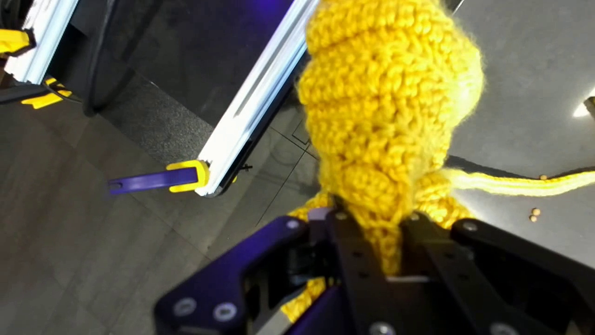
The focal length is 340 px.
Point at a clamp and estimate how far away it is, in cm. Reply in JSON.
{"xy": [174, 178], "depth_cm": 31.5}
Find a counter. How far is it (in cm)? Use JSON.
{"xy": [534, 117], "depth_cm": 30.1}
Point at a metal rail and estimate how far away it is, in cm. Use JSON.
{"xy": [260, 99], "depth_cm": 32.0}
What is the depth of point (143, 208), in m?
1.51
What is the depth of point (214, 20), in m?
0.34
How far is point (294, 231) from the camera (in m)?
0.12
